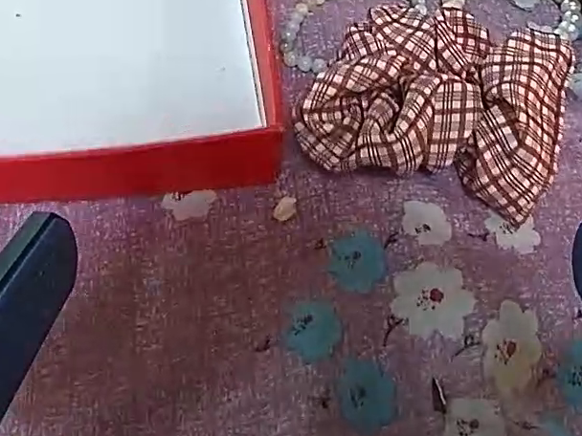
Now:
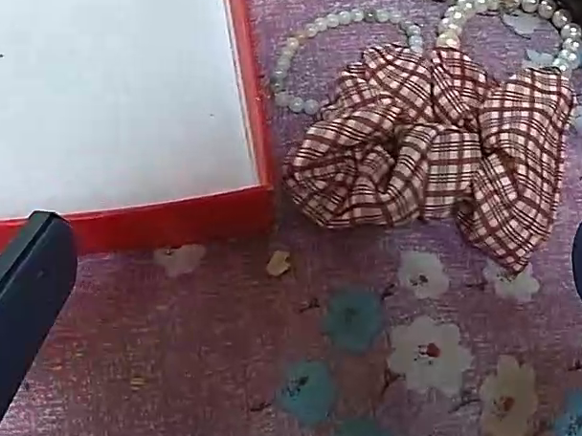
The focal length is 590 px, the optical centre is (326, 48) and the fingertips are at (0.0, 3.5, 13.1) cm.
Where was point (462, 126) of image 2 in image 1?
[465, 77]
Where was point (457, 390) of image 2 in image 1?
[460, 334]
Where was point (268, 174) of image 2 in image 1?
[277, 117]
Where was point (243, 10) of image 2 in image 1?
out of view
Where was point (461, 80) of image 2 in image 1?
[464, 38]
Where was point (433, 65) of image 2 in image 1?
[436, 22]
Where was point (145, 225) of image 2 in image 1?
[156, 164]
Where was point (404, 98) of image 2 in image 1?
[409, 52]
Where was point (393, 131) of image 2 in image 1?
[399, 80]
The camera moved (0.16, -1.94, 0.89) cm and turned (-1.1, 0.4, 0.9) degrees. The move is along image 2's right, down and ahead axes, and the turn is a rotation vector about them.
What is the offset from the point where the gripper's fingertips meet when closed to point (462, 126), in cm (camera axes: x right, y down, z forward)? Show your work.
Same point in image 1: (465, 77)
Lens distortion: small
With the camera's turn undone = (465, 77) rotated by (1.1, -0.4, -0.9) degrees = (461, 63)
Shift in y = 63 − 126 = -63 px
Pixels from centre = 63 − 48 = 15 px
Depth = (focal length × move down − pixels from centre × move ahead) / shift = (590 × (-1.94) − 15 × 0.89) / (-63) = (-1144.6 − 13.35) / (-63) = -1157.95 / (-63) = 18.4 cm
Right of the camera = (x − centre x) × depth / focal length = (462 − 326) × 18.4 / 590 = 4.2 cm
Down from the camera = (y − centre y) × depth / focal length = (126 − 48) × 18.4 / 590 = 2.4 cm
From the fingertips = (right, down, depth) − fingertips = (4.2, 2.4, 18.4) − (0.0, 3.5, 13.1) = (4.2, -1.1, 5.3) cm
Would closing now pinch that exact spot? no
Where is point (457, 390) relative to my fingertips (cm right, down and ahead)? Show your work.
Same point in image 1: (460, 334)
Lens distortion: too large to triangulate
Depth by eye ≈ 14.8 cm
Right of the camera ≈ 3.8 cm
Down from the camera ≈ 10.0 cm
From the fingertips = (right, down, depth) − fingertips = (3.8, 10.0, 14.8) − (0.0, 3.5, 13.1) = (3.8, 6.5, 1.7) cm
Would closing now pinch that exact spot? no
